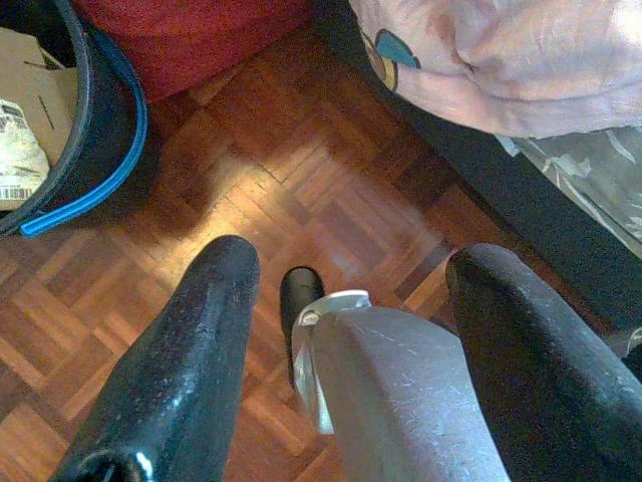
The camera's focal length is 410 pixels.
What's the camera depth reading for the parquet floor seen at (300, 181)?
648 mm from the camera.
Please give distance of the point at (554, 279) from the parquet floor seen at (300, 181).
~452 mm
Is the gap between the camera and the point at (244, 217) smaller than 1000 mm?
yes
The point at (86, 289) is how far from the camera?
Depth: 630 mm.
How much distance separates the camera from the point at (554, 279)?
About 669 mm.
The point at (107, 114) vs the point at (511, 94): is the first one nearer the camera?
no
